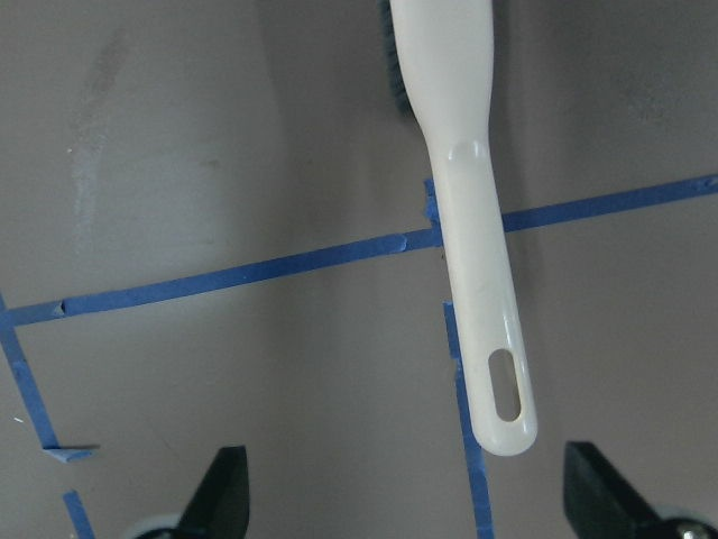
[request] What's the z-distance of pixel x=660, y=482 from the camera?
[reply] 31.3 cm
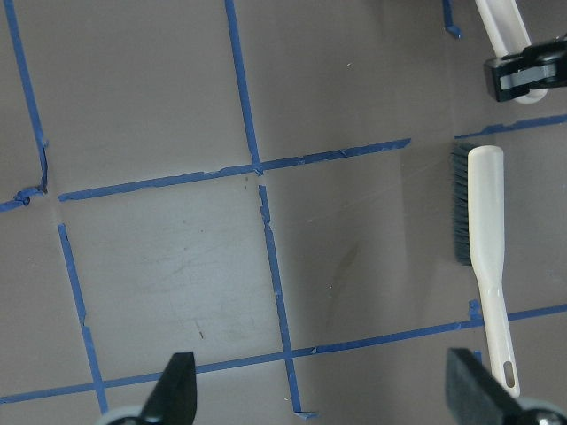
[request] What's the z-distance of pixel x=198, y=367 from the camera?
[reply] 51.6 cm
